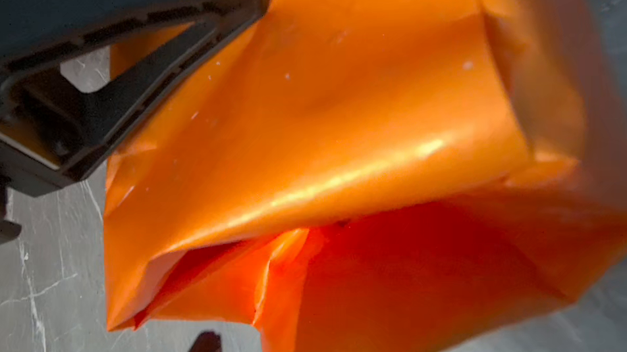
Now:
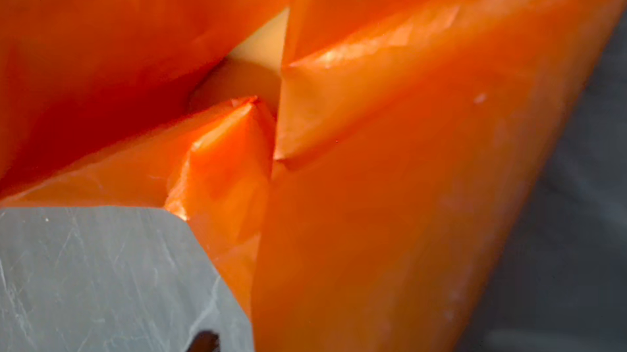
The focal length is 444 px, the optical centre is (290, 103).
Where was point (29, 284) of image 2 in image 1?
out of view
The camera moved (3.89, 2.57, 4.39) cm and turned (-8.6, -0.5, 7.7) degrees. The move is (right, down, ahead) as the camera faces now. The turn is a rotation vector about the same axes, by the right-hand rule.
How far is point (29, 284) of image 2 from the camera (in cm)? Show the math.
In image 1: out of view, so can't triangulate
Depth by eye ≈ 26.4 cm
